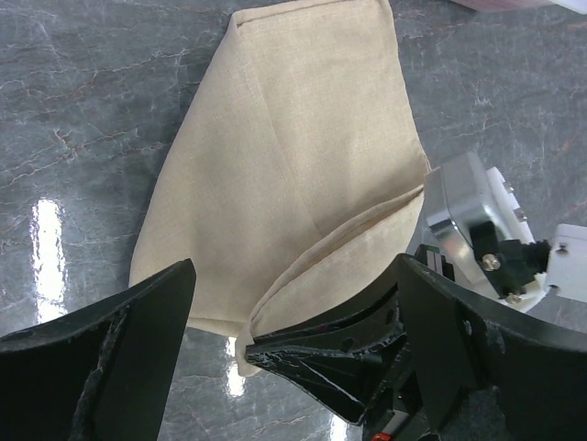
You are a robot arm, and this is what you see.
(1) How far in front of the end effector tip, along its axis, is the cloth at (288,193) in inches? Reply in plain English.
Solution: The cloth at (288,193) is 5.5 inches ahead.
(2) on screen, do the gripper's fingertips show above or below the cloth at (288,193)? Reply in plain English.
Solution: The gripper's fingertips appear below the cloth at (288,193) in the image.
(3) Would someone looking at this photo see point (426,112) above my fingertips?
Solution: Yes.
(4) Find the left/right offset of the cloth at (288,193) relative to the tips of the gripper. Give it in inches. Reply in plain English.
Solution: From here, 0.3 inches left.
